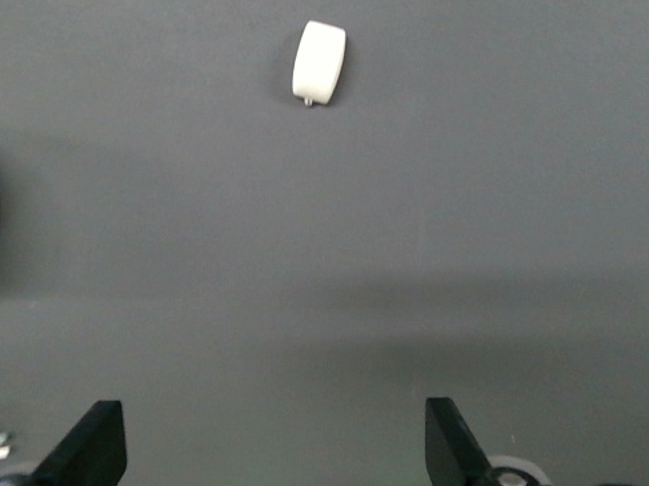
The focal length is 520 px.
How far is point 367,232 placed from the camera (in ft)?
1.61

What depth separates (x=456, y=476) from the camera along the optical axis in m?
0.12

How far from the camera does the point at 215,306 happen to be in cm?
50.5

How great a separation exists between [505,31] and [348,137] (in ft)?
0.54

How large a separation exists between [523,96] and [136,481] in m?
0.55

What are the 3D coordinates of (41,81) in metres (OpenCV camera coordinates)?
(-0.254, -0.145, 0.452)

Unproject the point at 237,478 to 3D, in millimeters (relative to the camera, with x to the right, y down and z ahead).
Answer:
(-93, 252, 550)

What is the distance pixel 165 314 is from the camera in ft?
1.66

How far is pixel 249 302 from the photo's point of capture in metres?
0.51

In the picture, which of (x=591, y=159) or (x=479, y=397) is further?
(x=479, y=397)

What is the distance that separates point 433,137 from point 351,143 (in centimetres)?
7.5

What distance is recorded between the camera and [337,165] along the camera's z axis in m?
0.48

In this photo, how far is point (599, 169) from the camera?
0.48 meters

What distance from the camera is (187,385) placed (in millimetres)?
524

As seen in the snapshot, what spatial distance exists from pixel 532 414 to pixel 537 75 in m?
0.34

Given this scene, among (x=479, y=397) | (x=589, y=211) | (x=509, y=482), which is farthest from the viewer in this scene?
(x=479, y=397)

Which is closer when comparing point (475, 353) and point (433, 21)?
point (433, 21)

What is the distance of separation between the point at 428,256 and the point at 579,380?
20.7 centimetres

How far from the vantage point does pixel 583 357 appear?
1.726ft

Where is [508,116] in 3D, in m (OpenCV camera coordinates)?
(0.166, -0.115, 0.470)

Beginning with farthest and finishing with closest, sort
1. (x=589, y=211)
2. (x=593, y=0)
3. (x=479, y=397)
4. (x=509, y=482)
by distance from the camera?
1. (x=479, y=397)
2. (x=589, y=211)
3. (x=593, y=0)
4. (x=509, y=482)

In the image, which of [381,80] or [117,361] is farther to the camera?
[117,361]

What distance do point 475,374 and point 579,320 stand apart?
0.12m
